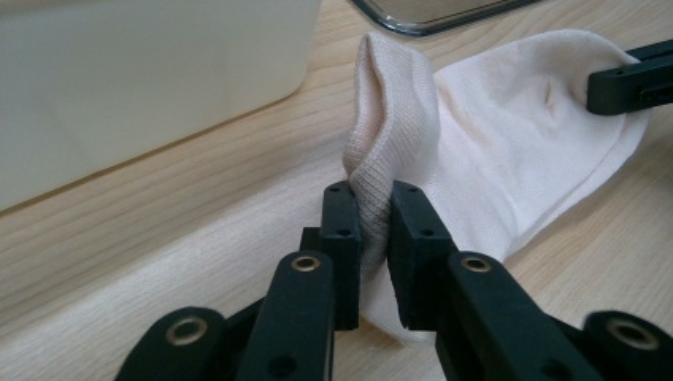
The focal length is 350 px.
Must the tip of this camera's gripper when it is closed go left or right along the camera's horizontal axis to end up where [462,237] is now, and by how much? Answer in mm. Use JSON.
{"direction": "right", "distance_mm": 37}

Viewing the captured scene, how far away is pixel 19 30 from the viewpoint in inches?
3.23

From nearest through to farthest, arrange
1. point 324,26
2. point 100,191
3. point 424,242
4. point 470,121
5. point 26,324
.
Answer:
point 424,242 → point 26,324 → point 100,191 → point 470,121 → point 324,26

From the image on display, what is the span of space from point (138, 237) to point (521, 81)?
0.19m

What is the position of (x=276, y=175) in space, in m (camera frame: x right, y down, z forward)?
(-0.027, -0.007, 0.156)

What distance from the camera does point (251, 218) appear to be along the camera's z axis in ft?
0.47

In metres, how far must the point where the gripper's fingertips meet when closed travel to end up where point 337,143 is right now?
0.07

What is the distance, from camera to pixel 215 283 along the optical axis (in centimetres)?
12.8

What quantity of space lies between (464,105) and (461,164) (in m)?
0.03

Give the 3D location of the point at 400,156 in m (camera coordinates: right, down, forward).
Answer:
(0.018, -0.010, 0.099)

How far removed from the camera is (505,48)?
0.18 metres

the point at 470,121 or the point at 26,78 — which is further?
the point at 470,121

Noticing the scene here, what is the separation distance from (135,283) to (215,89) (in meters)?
0.08

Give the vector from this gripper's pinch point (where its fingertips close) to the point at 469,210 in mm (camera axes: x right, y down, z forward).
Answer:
(45, 0, 28)

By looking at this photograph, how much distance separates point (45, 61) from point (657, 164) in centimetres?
30.4

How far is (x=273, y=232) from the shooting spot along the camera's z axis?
142mm

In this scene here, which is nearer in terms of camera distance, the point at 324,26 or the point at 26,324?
the point at 26,324

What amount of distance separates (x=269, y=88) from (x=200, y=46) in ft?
0.15

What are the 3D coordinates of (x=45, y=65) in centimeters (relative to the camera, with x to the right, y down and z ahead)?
(-7.8, -3.4, 9.2)

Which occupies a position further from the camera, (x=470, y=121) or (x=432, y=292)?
(x=470, y=121)

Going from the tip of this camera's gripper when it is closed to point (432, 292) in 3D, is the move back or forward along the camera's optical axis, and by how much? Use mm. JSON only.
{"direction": "back", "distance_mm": 36}

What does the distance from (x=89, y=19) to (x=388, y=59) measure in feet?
0.26

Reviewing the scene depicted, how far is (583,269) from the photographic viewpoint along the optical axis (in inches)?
6.38

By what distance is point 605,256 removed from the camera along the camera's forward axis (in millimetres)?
169

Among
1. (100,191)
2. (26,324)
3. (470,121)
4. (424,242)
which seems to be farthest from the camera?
(470,121)

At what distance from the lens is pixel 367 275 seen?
101 mm

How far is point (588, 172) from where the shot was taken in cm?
17.2
